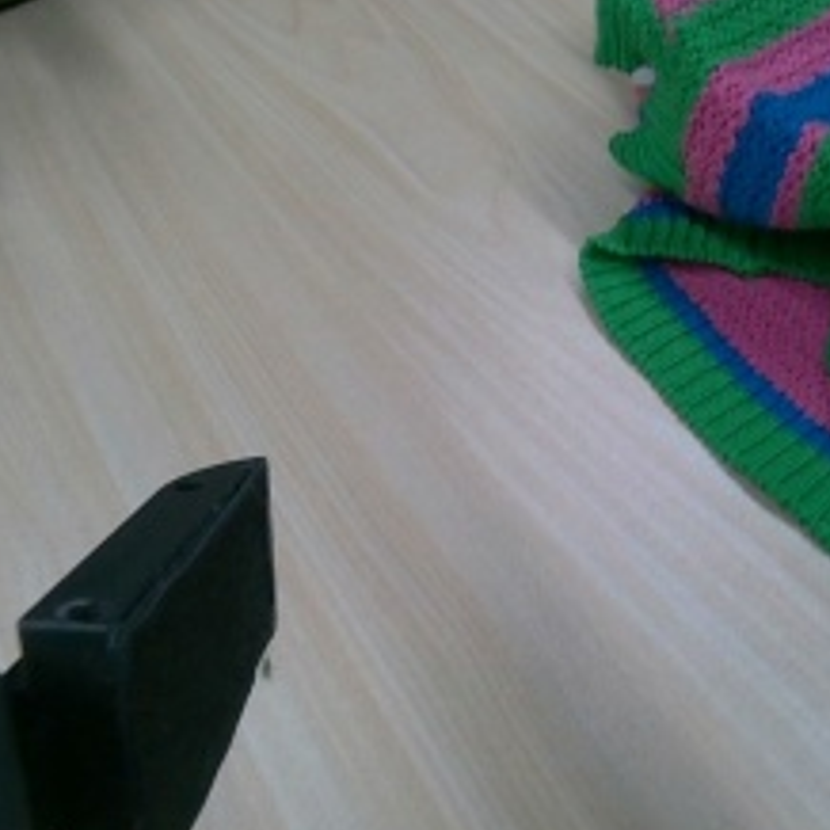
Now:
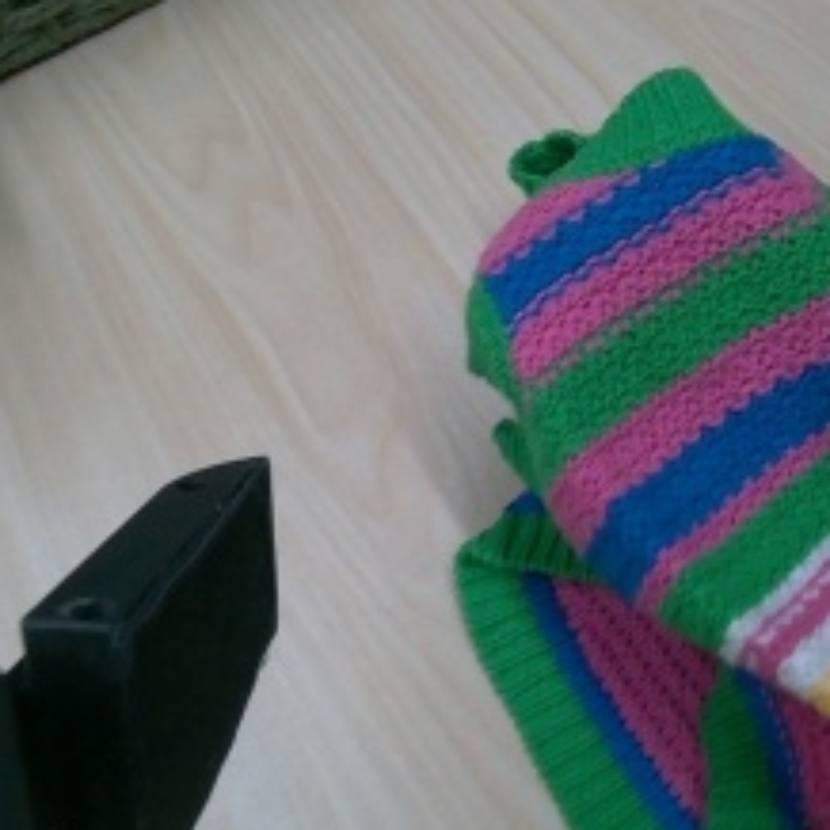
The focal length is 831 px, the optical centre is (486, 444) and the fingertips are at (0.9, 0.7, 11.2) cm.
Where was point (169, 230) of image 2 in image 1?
[268, 62]
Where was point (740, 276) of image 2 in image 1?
out of view
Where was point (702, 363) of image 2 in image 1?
[810, 20]
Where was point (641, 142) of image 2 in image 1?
out of view
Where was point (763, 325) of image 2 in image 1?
out of view
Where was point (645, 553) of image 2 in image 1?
[791, 127]
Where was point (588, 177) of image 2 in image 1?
out of view
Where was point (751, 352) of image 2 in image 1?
out of view
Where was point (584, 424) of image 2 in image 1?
[723, 45]
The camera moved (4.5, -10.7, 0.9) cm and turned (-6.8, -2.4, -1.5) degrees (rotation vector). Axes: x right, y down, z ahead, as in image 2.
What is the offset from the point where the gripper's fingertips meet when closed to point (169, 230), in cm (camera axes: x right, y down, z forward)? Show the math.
In image 1: (268, 62)
Lens distortion: small
Without the rotation = (268, 62) rotated by (6.8, 2.4, 1.5) degrees = (304, -66)
Parallax in y = -66 - 230 = -296 px
Pixels from centre = -66 - 444 = -510 px
Depth = (focal length · move down - pixels from centre · move ahead) / parallax = (831 · (-10.7) - (-510) · 0.9) / (-296) = (-8891.7 - (-459)) / (-296) = -8432.7 / (-296) = 28.5 cm
Right of the camera = (x - centre x) · depth / focal length = (169 - 486) · 28.5 / 831 = -10.9 cm
Down from the camera = (y - centre y) · depth / focal length = (230 - 444) · 28.5 / 831 = -7.3 cm
Offset = (right, down, depth) - fingertips = (-10.9, -7.3, 28.5) - (0.9, 0.7, 11.2) = (-11.8, -8.0, 17.3) cm
Between the fingers? no
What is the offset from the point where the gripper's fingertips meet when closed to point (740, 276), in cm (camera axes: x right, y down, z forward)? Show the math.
In image 1: out of view, so can't triangulate
Depth ≈ 17.4 cm
Right of the camera = (x - centre x) · depth / focal length = (740 - 486) · 17.4 / 831 = 5.3 cm
Down from the camera = (y - centre y) · depth / focal length = (276 - 444) · 17.4 / 831 = -3.5 cm
Offset = (right, down, depth) - fingertips = (5.3, -3.5, 17.4) - (0.9, 0.7, 11.2) = (4.4, -4.2, 6.2) cm
Between the fingers? no
